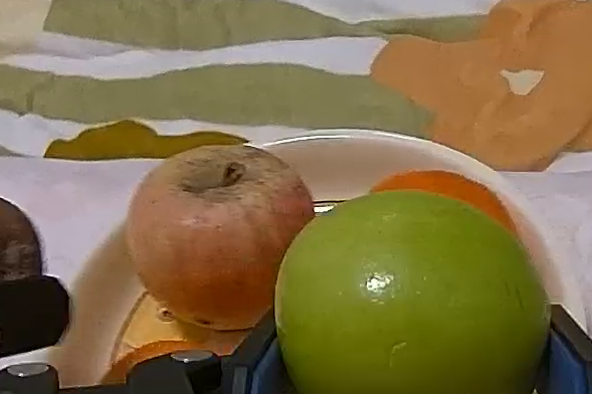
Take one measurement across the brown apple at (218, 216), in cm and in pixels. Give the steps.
Real span ≈ 6.8 cm
Edge pixels: (172, 313), (251, 147)
Span in the image = √((251 - 172)² + (313 - 147)²) = 184 px
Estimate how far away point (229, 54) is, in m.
0.74
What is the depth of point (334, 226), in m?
0.12
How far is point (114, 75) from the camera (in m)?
0.76
